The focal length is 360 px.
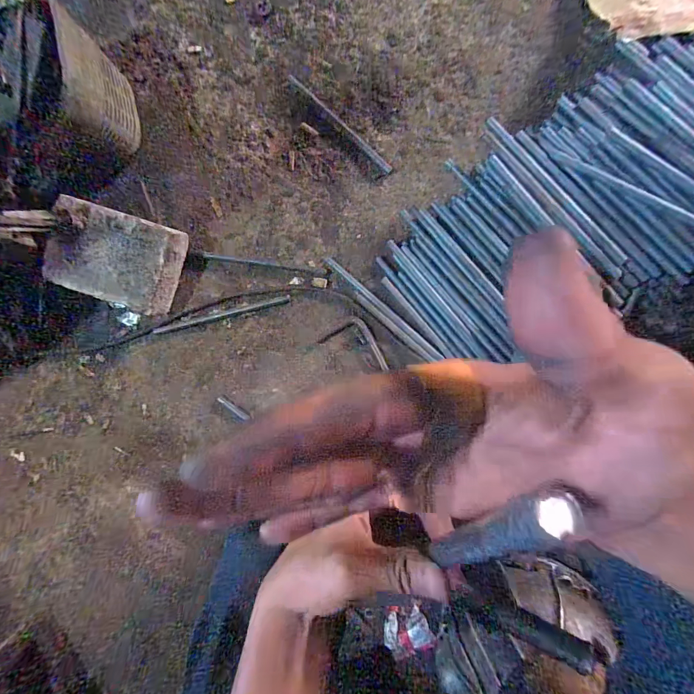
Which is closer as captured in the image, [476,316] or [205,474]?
[476,316]

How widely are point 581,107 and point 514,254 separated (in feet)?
0.859

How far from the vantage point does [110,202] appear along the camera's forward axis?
856mm

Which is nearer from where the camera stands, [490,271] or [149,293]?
[490,271]

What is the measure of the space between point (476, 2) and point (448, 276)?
0.590m

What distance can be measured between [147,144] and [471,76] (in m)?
0.742

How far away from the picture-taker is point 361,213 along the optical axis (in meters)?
0.795

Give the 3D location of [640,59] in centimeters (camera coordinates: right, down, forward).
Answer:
(48.8, -47.9, 60.2)

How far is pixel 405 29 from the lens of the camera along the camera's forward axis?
0.785 metres

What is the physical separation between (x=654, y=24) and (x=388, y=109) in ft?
1.527

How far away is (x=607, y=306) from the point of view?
2.019ft

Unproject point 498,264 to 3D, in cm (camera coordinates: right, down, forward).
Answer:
(28.7, -15.6, 68.5)

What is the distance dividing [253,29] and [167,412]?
3.049ft

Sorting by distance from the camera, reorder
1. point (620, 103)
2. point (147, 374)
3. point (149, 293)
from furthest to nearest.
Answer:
1. point (147, 374)
2. point (149, 293)
3. point (620, 103)

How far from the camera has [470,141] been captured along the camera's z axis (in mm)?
752

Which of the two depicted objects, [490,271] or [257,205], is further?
[257,205]

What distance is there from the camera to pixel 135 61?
876 mm

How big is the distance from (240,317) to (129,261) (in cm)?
26.1

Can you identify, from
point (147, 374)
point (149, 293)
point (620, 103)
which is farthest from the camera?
point (147, 374)

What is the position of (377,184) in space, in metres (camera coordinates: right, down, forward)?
(0.065, -0.353, 0.787)

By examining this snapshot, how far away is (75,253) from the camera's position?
31.51 inches

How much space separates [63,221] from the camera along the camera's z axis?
2.587ft

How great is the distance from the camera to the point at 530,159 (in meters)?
0.648
